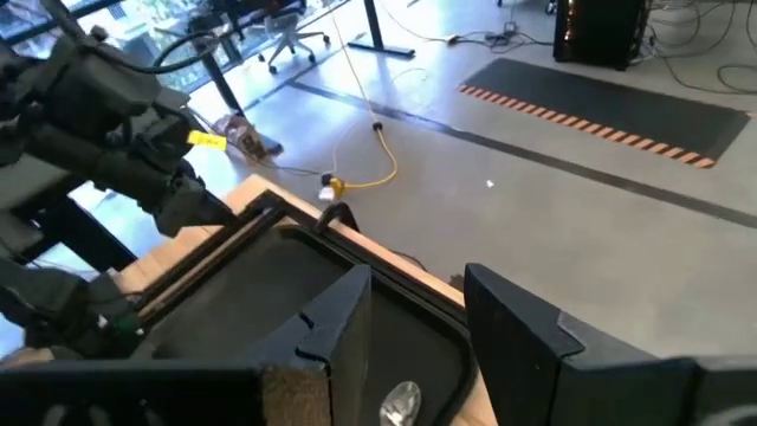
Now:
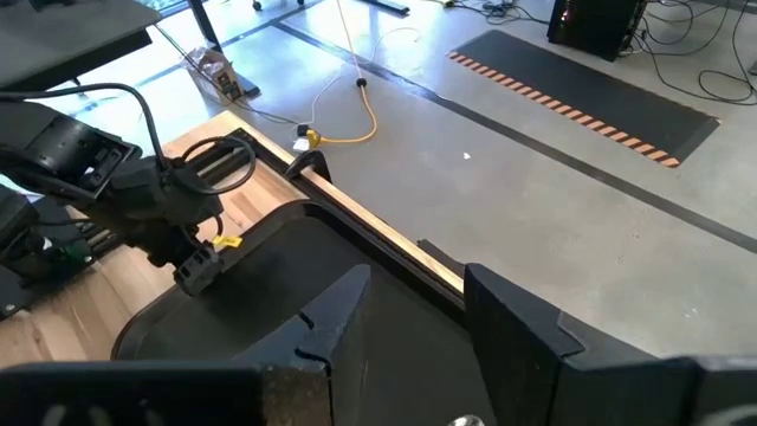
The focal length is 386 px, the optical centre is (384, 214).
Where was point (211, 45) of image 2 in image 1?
[234, 112]
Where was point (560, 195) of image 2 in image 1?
[591, 212]
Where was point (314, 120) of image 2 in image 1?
[336, 168]
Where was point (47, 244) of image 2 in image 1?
[102, 321]
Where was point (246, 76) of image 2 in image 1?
[269, 135]
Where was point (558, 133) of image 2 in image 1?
[580, 148]
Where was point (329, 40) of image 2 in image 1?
[342, 91]
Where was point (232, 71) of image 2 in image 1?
[255, 132]
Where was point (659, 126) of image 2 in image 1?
[685, 128]
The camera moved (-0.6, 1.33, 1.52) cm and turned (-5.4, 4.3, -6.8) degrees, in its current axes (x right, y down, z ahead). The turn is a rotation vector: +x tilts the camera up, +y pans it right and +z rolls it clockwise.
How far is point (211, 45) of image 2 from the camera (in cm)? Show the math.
In image 1: (234, 112)
Lens distortion: small
With the camera's turn undone = (234, 112) rotated by (5.4, -4.3, 6.8) degrees = (210, 48)
Parallax in y = 48 - 45 = 3 px, too small to triangulate
Estimated depth ≈ 262.1 cm
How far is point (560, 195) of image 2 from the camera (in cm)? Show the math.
In image 1: (591, 212)
Lens distortion: small
With the camera's turn undone = (591, 212) rotated by (5.4, -4.3, 6.8) degrees = (556, 198)
Parallax in x = 556 - 560 = -4 px, too small to triangulate
Estimated depth ≈ 173.3 cm
